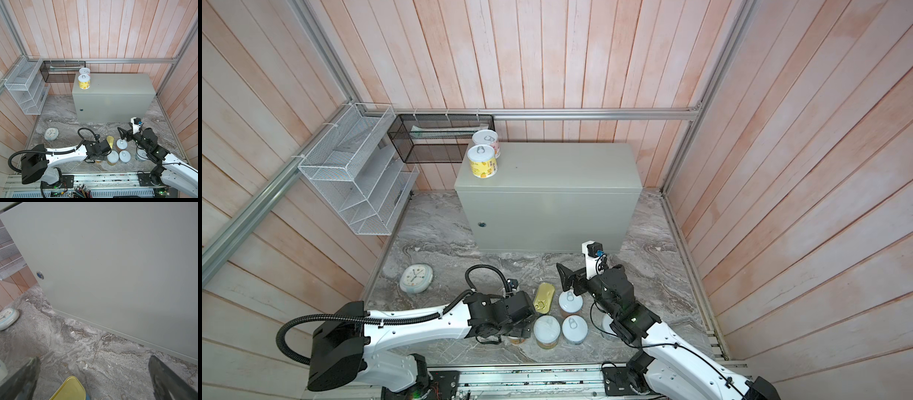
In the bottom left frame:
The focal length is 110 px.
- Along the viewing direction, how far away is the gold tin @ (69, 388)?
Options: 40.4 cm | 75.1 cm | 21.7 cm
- 21.7 cm
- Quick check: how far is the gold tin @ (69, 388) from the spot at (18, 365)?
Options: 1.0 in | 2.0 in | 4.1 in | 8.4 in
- 8.4 in
